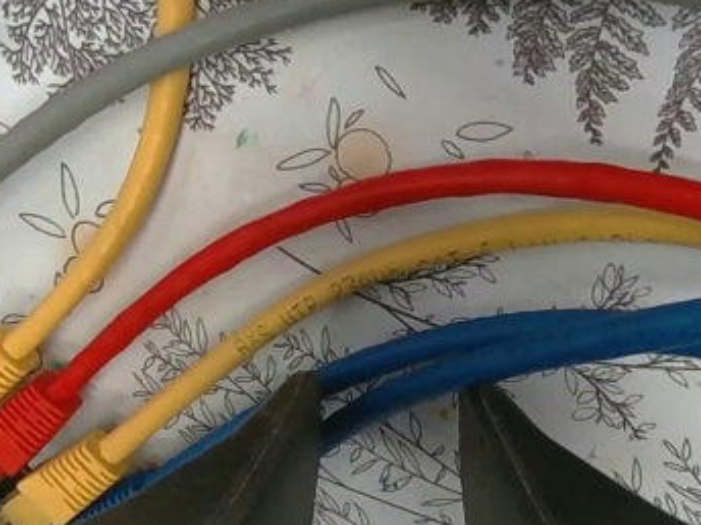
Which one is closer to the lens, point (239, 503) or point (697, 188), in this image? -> Point (239, 503)
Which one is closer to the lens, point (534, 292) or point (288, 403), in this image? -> Point (288, 403)
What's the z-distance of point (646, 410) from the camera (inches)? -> About 5.7 inches
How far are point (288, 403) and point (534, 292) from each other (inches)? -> About 2.0 inches
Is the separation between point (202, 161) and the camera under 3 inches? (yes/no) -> No
